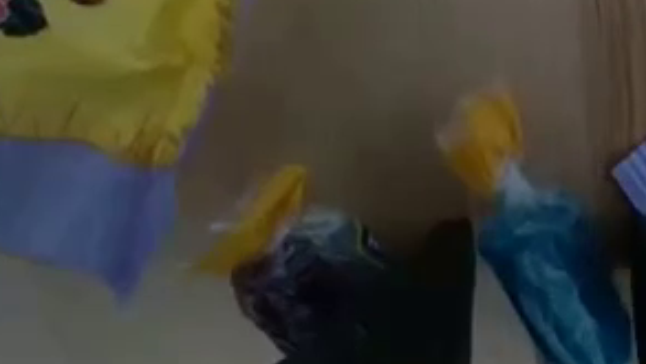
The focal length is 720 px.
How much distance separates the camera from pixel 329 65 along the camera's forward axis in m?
0.097

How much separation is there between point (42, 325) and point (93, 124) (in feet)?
0.133

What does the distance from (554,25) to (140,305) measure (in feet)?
0.237

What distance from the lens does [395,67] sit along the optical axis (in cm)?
9.6

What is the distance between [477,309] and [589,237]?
21mm

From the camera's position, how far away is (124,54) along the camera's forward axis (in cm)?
8.6

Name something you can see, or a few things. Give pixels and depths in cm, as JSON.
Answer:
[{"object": "small blue-wrapped sweet", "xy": [541, 272], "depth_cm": 10.0}]

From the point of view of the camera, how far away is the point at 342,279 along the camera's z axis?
0.325 ft

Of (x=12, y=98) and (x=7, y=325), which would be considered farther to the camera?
(x=7, y=325)

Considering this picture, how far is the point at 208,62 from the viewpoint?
0.086 metres

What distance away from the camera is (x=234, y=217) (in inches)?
4.17

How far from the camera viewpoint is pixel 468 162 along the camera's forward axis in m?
0.100

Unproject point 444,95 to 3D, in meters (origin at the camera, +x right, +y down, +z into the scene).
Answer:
(0.017, -0.012, 0.097)

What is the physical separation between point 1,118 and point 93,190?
0.013 metres

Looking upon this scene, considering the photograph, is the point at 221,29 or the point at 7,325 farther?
the point at 7,325

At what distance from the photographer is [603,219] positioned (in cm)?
10.2

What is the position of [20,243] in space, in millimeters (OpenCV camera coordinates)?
(-36, 7, 96)
